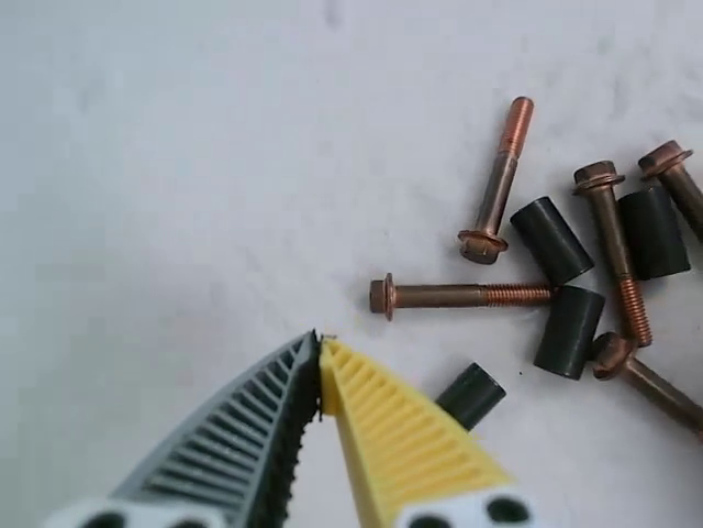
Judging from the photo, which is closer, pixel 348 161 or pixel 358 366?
pixel 358 366

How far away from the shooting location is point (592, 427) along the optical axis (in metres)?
0.19

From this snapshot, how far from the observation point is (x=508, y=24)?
0.23m

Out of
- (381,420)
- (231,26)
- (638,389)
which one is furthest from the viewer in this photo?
(231,26)

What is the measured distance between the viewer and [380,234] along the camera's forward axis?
0.23m

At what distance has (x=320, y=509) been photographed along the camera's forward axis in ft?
0.69

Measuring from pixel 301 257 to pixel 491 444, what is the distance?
4.54 inches

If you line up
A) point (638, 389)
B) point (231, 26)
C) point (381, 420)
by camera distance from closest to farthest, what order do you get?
point (381, 420) → point (638, 389) → point (231, 26)

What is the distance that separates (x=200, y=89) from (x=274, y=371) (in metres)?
0.20

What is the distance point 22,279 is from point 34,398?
0.07 m

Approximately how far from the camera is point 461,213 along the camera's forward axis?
21.8cm

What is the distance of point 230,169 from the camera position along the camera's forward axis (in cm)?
25.2

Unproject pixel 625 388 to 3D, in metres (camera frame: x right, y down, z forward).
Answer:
(0.105, 0.047, 0.192)

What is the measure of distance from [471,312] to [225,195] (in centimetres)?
13.4

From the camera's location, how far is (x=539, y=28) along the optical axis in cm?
22.5

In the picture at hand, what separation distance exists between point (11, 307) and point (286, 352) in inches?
8.98

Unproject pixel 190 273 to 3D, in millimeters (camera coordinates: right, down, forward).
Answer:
(-81, 3, 247)

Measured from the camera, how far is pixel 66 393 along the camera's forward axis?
253 millimetres

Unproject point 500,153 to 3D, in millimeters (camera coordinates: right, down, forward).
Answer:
(63, -49, 213)

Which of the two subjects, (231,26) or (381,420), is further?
(231,26)

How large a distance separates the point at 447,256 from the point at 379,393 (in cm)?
11.9

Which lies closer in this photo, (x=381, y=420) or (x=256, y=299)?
(x=381, y=420)

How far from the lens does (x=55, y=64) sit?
297 millimetres
